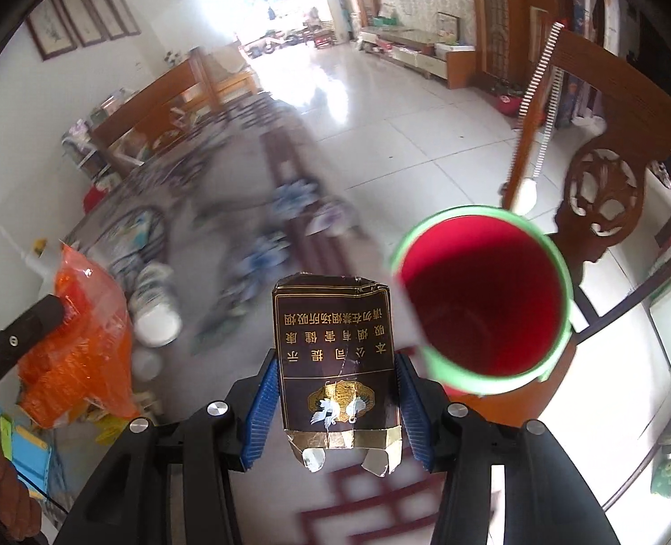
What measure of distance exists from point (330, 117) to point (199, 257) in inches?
78.67

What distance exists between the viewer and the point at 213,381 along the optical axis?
8.91 inches

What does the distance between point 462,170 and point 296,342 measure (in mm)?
1510

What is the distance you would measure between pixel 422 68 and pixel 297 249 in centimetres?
273.9

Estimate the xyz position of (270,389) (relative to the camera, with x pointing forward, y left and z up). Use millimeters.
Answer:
(94, 24, -43)

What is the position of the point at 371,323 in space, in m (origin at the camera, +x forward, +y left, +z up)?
(0.113, -0.015, -0.021)

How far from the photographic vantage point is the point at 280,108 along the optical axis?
1.623ft

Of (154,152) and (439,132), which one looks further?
(439,132)

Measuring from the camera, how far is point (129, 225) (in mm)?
433

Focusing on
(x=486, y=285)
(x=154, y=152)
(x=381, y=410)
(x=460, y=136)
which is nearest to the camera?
(x=381, y=410)

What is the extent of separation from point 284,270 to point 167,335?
150mm

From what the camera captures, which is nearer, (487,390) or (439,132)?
(487,390)

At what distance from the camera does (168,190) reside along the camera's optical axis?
0.445 metres

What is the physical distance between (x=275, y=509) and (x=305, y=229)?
270 millimetres

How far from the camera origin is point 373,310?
4.54 inches

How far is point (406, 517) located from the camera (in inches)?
5.08

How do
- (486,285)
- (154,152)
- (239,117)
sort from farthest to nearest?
(154,152) → (239,117) → (486,285)

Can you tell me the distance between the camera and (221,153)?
44.9 centimetres

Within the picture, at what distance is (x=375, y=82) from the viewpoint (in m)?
2.160

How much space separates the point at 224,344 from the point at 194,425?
0.638 ft

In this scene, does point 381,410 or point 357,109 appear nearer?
point 381,410

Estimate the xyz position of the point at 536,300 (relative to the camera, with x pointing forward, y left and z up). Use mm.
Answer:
(320, -291, -35)

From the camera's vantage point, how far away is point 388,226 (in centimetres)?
121.5
